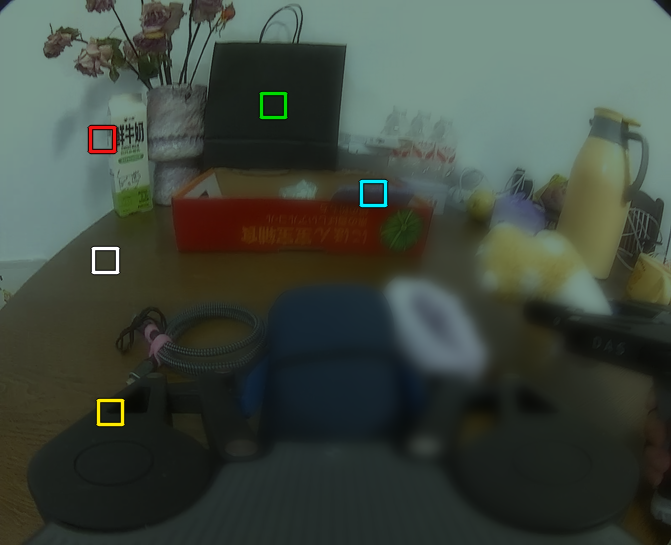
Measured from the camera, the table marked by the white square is 33.1 centimeters away.
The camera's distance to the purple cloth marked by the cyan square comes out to 34.9 centimeters.
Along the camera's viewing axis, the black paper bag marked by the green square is 50.9 centimeters out.
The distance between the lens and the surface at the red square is 53.9 centimeters.
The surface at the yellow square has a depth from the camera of 6.5 centimeters.
